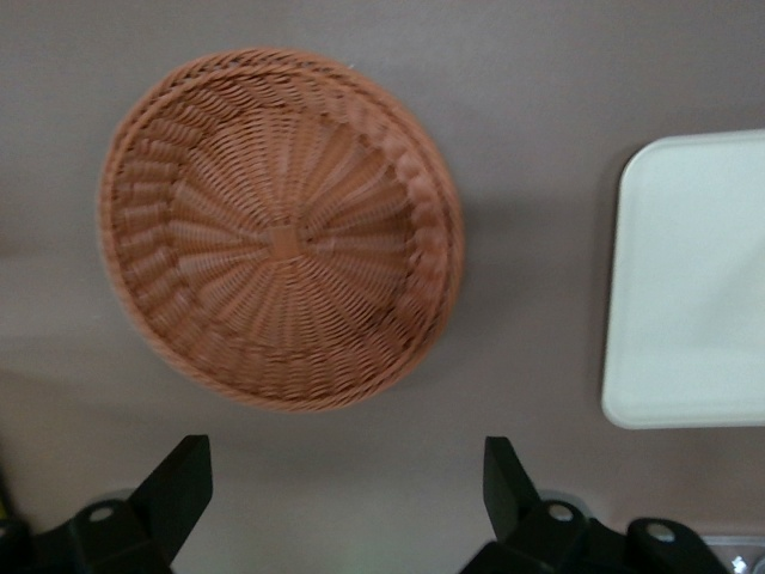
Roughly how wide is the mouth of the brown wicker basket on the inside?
27.2 cm
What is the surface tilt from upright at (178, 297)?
36 deg
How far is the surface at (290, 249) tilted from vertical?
89 deg
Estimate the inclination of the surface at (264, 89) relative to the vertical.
23 deg
